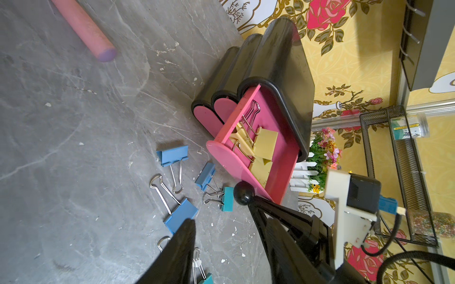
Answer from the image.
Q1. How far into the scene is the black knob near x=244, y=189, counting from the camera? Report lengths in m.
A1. 0.218 m

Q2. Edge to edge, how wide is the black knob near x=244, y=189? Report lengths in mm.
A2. 28 mm

